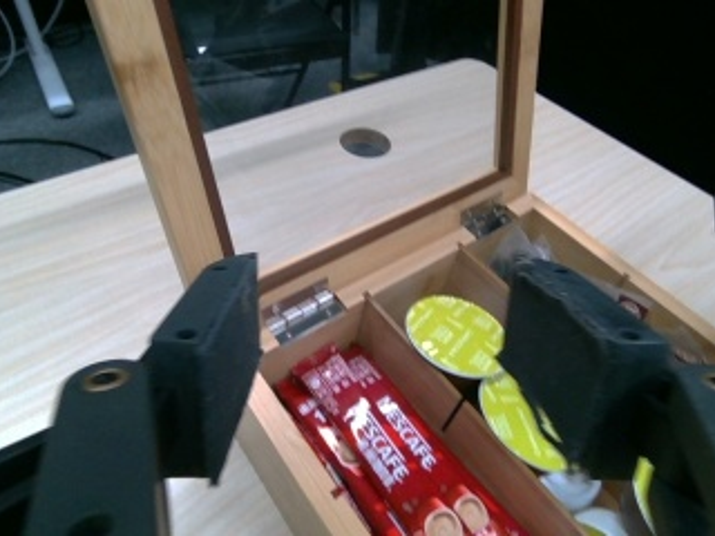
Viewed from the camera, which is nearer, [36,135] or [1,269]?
[1,269]

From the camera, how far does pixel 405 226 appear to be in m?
0.27

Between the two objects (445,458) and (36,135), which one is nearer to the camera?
(445,458)

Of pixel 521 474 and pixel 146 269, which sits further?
pixel 146 269

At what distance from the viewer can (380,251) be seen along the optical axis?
0.853 feet

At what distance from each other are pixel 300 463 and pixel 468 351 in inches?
3.68

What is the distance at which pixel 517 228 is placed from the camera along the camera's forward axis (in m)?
0.31

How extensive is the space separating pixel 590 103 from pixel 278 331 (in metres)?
0.91

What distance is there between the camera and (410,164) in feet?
0.87

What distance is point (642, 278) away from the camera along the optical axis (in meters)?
0.28

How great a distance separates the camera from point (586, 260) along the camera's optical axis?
297 mm

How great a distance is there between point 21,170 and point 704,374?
1.56 metres

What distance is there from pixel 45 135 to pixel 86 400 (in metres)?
1.64

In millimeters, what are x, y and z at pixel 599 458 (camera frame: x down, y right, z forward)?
(29, 37, 75)

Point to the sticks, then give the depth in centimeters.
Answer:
(396, 445), 21.6 centimeters

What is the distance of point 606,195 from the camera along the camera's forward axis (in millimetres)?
459

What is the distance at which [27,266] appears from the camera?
12.69 inches

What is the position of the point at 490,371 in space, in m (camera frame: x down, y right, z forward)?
(0.048, 0.061, 0.225)
